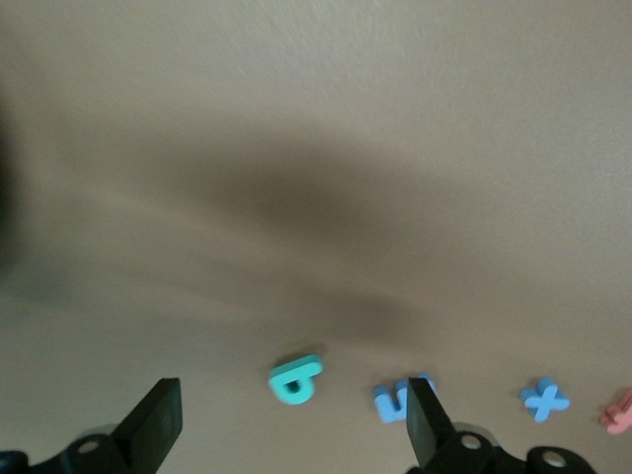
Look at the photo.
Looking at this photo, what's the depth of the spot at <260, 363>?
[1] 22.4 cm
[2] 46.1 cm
[1] 22.4 cm
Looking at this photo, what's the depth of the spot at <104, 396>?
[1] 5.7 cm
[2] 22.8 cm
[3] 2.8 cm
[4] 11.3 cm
[2] 22.8 cm
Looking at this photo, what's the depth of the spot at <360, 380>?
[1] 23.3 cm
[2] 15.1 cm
[1] 23.3 cm
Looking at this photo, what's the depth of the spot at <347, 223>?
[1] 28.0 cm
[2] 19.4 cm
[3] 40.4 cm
[2] 19.4 cm
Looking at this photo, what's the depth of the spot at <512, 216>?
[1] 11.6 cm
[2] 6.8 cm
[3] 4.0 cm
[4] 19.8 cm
[4] 19.8 cm
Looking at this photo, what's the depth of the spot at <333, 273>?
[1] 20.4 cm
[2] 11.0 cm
[1] 20.4 cm
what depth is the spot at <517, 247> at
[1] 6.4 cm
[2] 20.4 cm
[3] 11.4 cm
[2] 20.4 cm
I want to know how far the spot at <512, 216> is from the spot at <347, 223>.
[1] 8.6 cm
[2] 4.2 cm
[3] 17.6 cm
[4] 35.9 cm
[1] 8.6 cm
